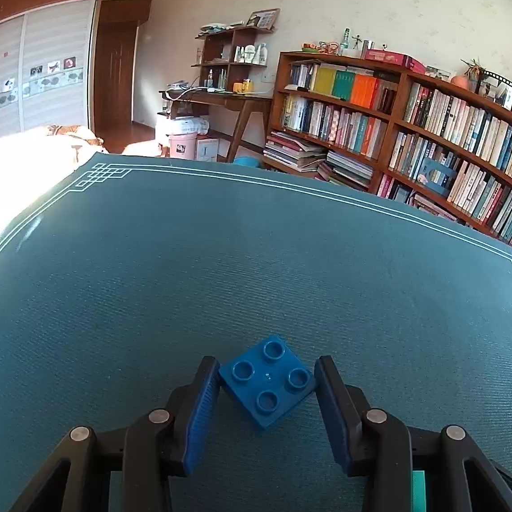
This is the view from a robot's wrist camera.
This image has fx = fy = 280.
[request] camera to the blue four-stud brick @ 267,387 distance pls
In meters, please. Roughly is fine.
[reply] 0.11
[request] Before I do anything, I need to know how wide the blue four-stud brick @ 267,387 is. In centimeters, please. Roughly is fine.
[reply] 3
